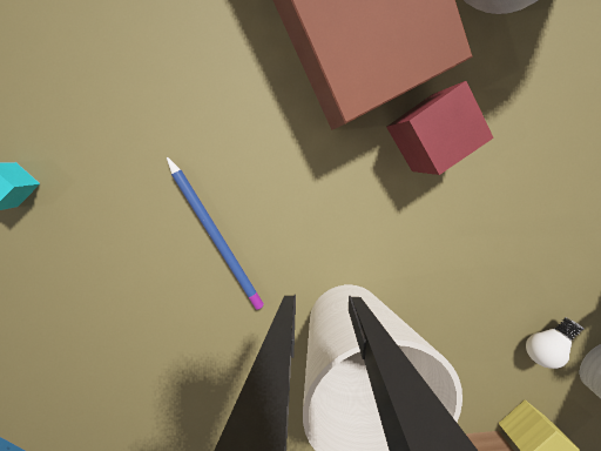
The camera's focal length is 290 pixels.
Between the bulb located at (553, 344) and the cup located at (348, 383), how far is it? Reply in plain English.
That's roughly 0.167 meters.

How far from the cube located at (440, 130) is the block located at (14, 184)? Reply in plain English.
About 0.256 meters.

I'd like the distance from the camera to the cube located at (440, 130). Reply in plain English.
I'd estimate 0.167 meters.

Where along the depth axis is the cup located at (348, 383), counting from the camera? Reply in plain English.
0.206 meters.

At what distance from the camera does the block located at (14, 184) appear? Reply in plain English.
About 0.176 meters from the camera.

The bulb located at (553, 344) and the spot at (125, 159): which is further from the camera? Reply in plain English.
The bulb located at (553, 344).

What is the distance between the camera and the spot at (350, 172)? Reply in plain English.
Somewhere near 0.206 meters.

